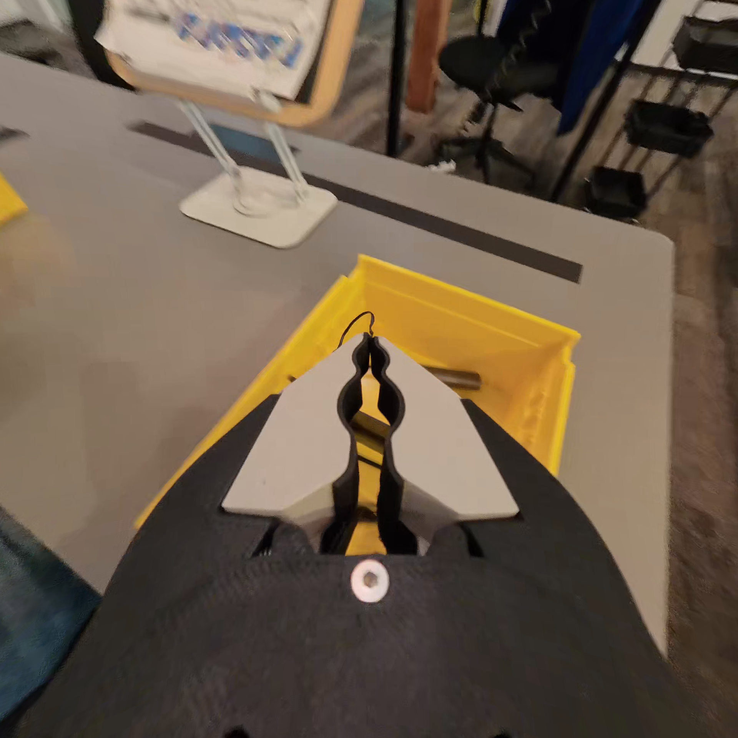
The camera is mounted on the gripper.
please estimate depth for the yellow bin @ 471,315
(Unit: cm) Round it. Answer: 30 centimetres
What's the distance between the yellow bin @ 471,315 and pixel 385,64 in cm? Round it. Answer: 395 centimetres
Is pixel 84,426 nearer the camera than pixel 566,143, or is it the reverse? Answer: pixel 84,426
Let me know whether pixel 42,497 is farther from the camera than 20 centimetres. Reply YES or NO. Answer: YES
